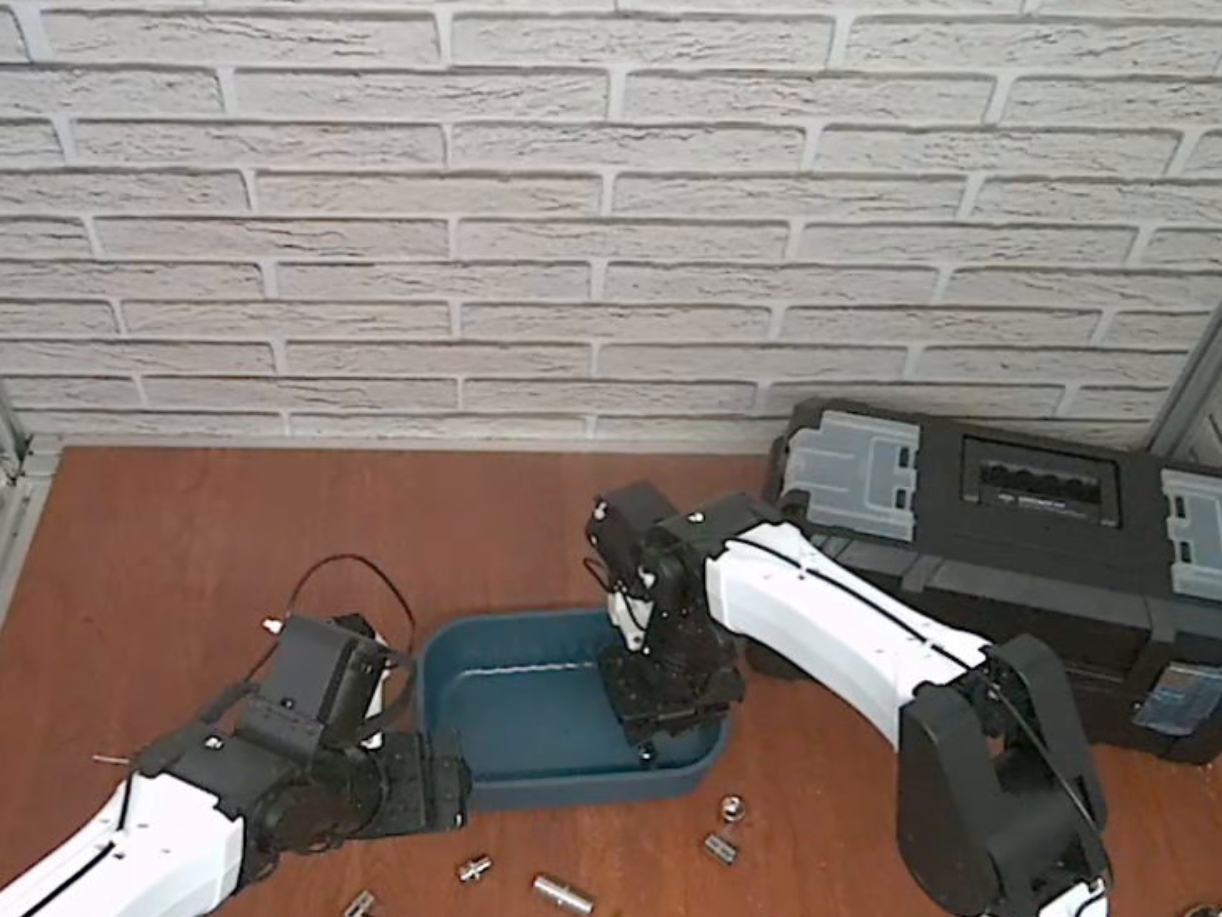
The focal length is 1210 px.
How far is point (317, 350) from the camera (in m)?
1.18
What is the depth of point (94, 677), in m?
1.07
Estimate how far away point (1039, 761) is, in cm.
63.2
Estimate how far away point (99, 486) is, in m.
1.21
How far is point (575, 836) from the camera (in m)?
0.97
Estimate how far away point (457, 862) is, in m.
0.94
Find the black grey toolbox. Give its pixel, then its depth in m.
(1141, 564), 0.912 m
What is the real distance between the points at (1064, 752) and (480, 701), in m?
0.53
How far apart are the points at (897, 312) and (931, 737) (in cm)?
66.3
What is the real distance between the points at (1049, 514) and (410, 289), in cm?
59.1
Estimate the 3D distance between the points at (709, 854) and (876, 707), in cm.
32.6
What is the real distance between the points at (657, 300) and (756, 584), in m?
0.49
